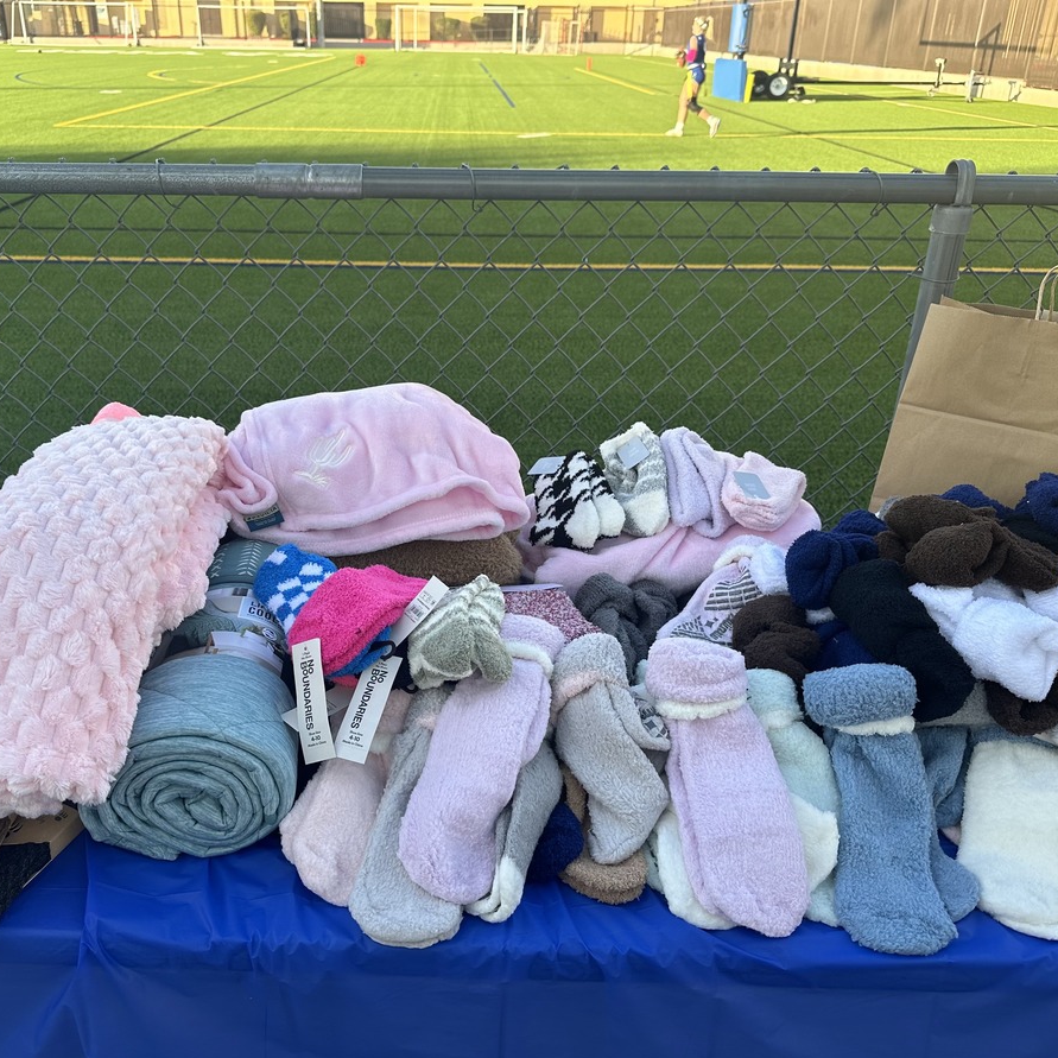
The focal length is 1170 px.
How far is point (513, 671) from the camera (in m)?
0.894
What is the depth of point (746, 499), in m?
1.153
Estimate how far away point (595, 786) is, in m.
0.867
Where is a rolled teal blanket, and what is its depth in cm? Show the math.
Pixel: (201, 761)
Opposite edges: (139, 853), (264, 667)
Apparent size = √((264 − 139)² + (853 − 667)²) = 224 px
Physical size ≈ 16.6 cm
Distance = focal length × physical size ÷ apparent size = 1170 × 16.6 ÷ 224 = 86.7 cm
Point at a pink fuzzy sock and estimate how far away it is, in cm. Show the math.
Pixel: (727, 790)
Opposite edges: (678, 635), (773, 935)
Apparent size = √((773 − 678)² + (935 − 635)²) = 315 px
Physical size ≈ 22.9 cm
Distance = focal length × physical size ÷ apparent size = 1170 × 22.9 ÷ 315 = 85.1 cm
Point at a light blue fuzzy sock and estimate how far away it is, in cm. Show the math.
Pixel: (880, 810)
Opposite edges: (856, 664), (905, 952)
Apparent size = √((905 − 856)² + (952 − 664)²) = 292 px
Physical size ≈ 21.3 cm
Distance = focal length × physical size ÷ apparent size = 1170 × 21.3 ÷ 292 = 85.3 cm
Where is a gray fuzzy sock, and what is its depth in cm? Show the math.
Pixel: (382, 863)
Opposite edges: (393, 943), (422, 690)
Apparent size = √((422 − 393)² + (943 − 690)²) = 255 px
Physical size ≈ 18.3 cm
Distance = focal length × physical size ÷ apparent size = 1170 × 18.3 ÷ 255 = 84.0 cm
